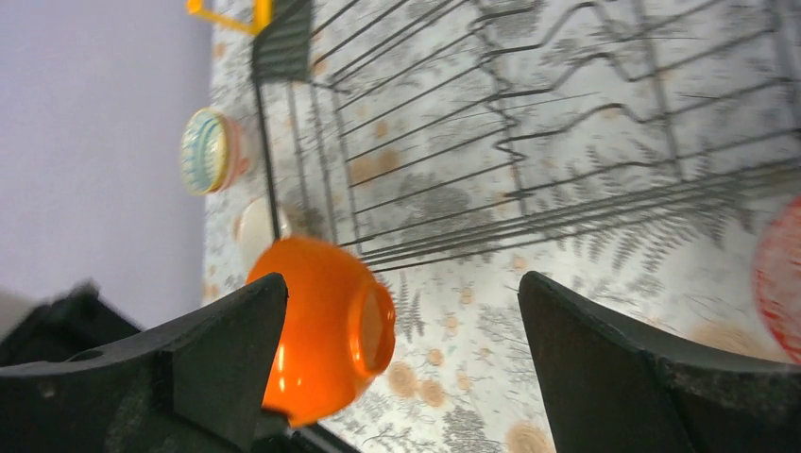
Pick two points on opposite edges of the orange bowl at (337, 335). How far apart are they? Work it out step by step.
Actual size ≈ 9.6 cm
Edges: (314, 240), (334, 411)
Size in the image = √((334 − 314)² + (411 − 240)²) = 172 px
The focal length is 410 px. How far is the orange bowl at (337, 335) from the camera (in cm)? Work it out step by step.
Depth = focal length × actual size ÷ size in the image = 410 × 9.6 ÷ 172 = 22.9 cm
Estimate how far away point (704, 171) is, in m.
0.275
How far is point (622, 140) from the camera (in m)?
0.305
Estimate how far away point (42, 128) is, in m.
0.572
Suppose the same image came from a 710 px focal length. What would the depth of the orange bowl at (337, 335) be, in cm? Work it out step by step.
Depth = focal length × actual size ÷ size in the image = 710 × 9.6 ÷ 172 = 39.6 cm
